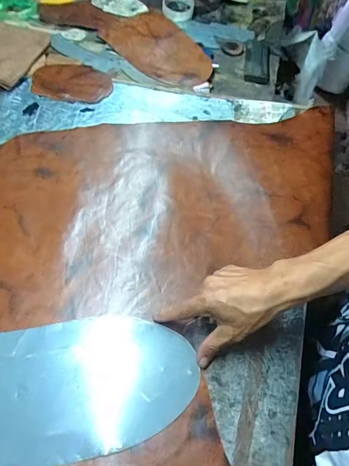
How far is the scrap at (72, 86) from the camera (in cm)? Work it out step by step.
Edge pixels: (31, 78), (113, 87)
True size: about 16.9 cm
Apparent size = sqrt((113 - 31)^2 + (87 - 78)^2) = 82 px
Focal length: about 350 px
Depth = focal length * true size / apparent size = 350 * 16.9 / 82 = 72.1 cm
